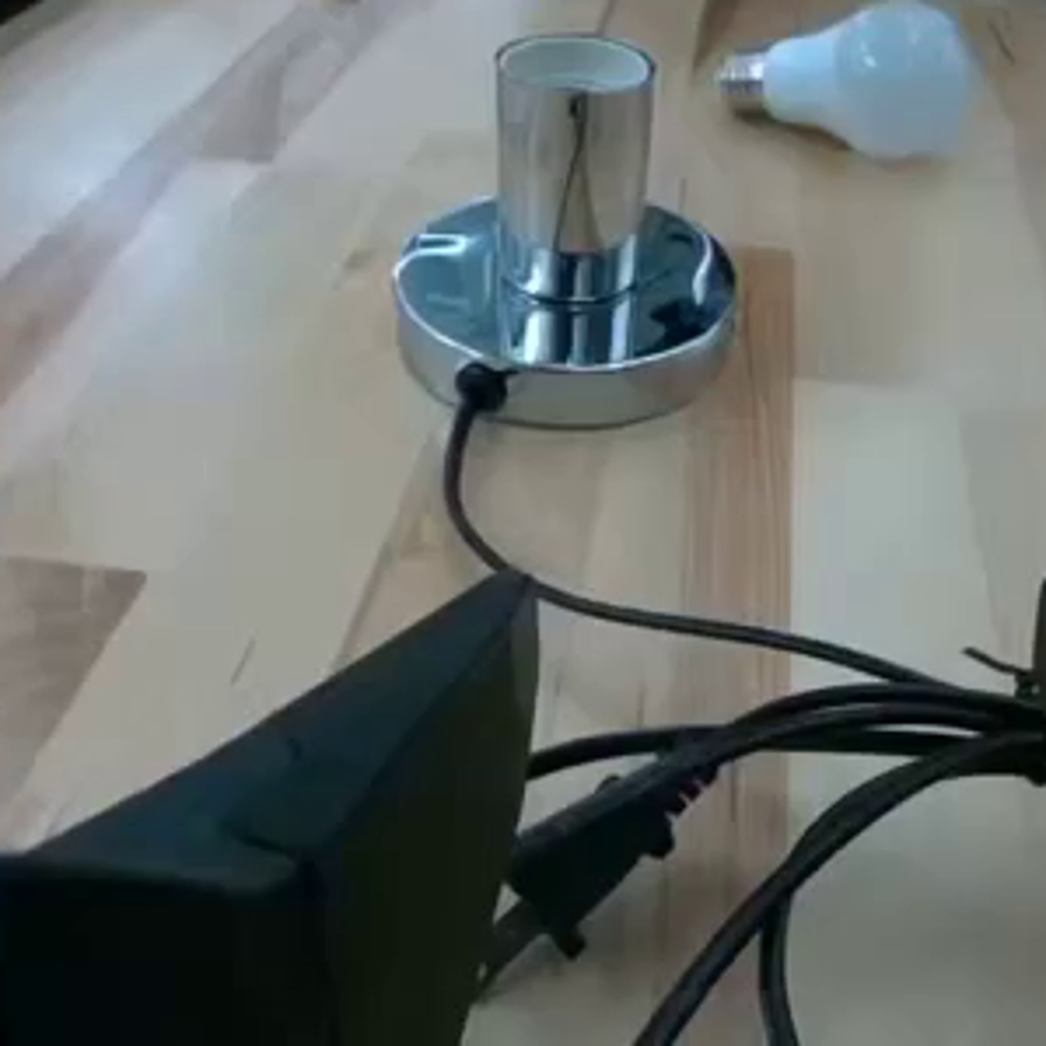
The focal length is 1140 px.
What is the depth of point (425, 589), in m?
0.25
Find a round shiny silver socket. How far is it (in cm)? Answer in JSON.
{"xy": [568, 285], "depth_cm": 29.9}
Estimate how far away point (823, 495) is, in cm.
28.3
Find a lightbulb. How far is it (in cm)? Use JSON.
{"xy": [858, 75], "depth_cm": 41.3}
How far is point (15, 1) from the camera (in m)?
0.47
